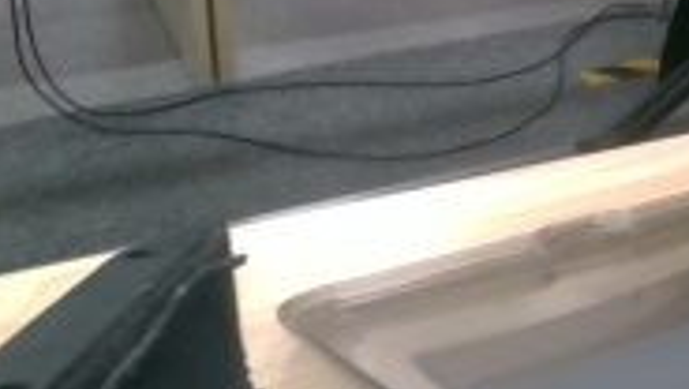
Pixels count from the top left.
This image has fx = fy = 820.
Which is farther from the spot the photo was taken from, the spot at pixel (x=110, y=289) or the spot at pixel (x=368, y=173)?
spot at pixel (x=368, y=173)

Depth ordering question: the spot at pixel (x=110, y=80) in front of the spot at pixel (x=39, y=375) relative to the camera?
no

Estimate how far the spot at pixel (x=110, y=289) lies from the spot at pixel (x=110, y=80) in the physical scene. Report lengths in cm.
143

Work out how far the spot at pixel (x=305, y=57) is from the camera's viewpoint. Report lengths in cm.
154

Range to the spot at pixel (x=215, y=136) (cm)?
137

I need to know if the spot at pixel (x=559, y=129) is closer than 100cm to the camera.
no

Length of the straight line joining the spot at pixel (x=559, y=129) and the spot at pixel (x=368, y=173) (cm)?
37

